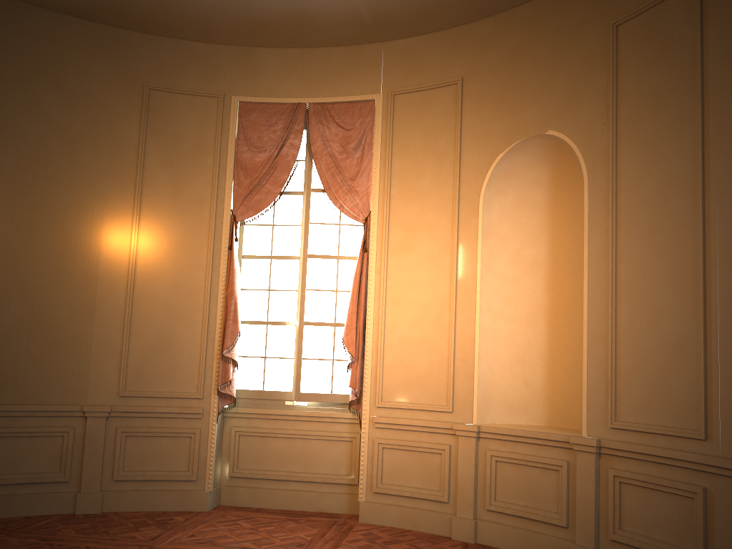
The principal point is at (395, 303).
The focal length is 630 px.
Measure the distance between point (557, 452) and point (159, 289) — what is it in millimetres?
3645

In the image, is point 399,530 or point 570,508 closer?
point 570,508

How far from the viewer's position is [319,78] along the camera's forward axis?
232 inches

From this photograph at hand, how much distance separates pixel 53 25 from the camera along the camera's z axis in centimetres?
548

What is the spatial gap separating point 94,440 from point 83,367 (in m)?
0.62

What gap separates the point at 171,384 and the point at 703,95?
465cm

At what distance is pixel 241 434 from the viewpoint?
584 centimetres

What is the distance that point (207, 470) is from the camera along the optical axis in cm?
556

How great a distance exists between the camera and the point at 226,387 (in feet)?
18.5

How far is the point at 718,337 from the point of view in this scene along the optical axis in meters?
3.56

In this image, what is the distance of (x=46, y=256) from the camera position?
5.33m

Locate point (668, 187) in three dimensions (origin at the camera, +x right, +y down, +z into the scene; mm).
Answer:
(1709, -726, 3962)

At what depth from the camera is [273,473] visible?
5751 mm

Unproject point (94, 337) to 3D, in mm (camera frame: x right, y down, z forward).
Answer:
(-2586, 286, 5441)

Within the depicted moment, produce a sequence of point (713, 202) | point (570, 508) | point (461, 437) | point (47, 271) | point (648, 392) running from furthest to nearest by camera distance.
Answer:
point (47, 271)
point (461, 437)
point (570, 508)
point (648, 392)
point (713, 202)

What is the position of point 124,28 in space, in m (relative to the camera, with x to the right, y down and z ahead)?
(-2.46, -2.49, 5.74)

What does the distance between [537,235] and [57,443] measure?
4349mm

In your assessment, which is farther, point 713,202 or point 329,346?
point 329,346

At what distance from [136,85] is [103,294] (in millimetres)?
1917

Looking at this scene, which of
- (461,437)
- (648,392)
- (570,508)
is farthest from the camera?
(461,437)

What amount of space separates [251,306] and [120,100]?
7.12ft

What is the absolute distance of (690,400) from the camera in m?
3.69

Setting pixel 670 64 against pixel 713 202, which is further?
pixel 670 64
